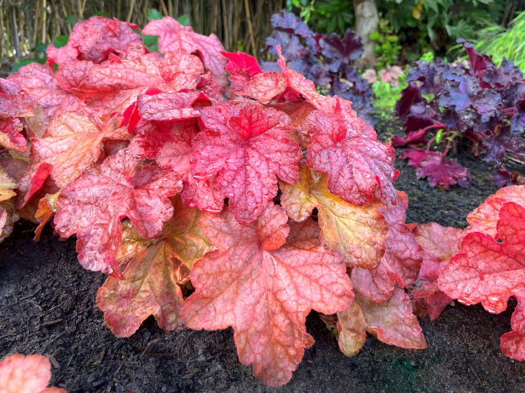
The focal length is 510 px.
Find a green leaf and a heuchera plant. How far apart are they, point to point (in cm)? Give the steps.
Green leaf: pixel (25, 63), depth ≈ 93.5 cm
Heuchera plant: pixel (322, 59), depth ≈ 93.5 cm
Difference across the image ≈ 54.0 cm
Depth difference = 93.5 − 93.5 = 0.0 cm
Straight-line distance = √(difference across the image² + depth difference²) = √(54.0² + 0.0²) = 54.0 cm
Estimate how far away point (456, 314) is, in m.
0.617
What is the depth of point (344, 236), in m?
0.522
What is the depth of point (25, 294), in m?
0.593
